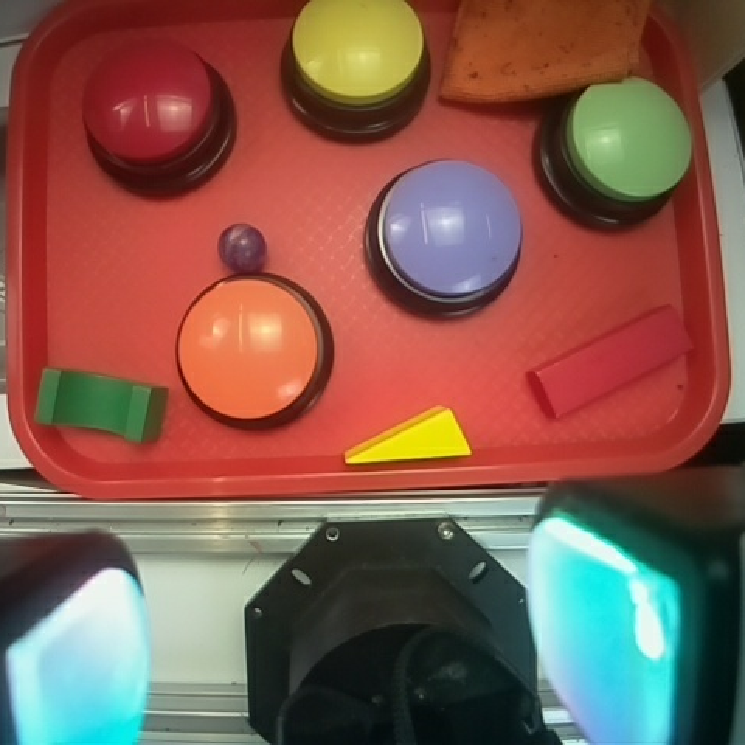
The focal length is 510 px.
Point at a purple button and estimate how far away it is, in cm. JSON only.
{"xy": [449, 233], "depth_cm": 26.0}
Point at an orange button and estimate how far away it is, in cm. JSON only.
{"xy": [253, 349], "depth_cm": 25.7}
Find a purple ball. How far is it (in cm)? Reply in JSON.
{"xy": [239, 242], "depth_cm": 26.7}
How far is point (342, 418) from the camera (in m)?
0.287
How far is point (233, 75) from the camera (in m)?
0.295
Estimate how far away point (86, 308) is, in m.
0.286
